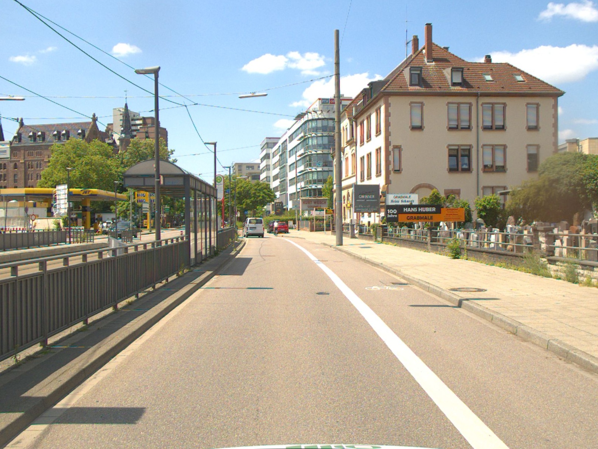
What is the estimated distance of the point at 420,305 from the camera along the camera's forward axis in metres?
11.0

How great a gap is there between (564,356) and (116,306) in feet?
21.3

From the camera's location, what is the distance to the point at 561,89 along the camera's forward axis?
5043 centimetres

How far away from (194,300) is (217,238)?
45.3 feet

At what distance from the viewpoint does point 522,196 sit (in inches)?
1465

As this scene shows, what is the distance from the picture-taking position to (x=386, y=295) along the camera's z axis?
1246 cm

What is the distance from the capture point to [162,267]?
13.2m

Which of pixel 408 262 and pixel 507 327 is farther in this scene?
pixel 408 262

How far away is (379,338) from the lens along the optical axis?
26.3 feet

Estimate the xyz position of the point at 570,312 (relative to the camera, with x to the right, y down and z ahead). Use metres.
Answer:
(4.14, 1.29, 9.21)

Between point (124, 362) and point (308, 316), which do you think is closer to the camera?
point (124, 362)

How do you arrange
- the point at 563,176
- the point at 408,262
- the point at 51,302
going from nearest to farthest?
the point at 51,302, the point at 408,262, the point at 563,176

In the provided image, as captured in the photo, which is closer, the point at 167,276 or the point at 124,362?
the point at 124,362

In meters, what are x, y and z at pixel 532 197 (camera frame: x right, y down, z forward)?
(14.18, -1.58, 36.63)

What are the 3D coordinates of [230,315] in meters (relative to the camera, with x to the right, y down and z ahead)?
(-1.11, 1.40, 9.71)

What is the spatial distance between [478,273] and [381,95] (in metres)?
36.6

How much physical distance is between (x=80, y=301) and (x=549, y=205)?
1325 inches

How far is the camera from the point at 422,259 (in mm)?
21316

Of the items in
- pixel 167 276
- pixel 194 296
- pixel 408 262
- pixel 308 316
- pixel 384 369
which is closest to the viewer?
pixel 384 369

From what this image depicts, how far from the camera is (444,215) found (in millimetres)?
36605

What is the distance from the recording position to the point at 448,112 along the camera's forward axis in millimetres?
50012

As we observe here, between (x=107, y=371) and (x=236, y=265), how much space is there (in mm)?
14293

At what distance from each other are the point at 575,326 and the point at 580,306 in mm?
1761
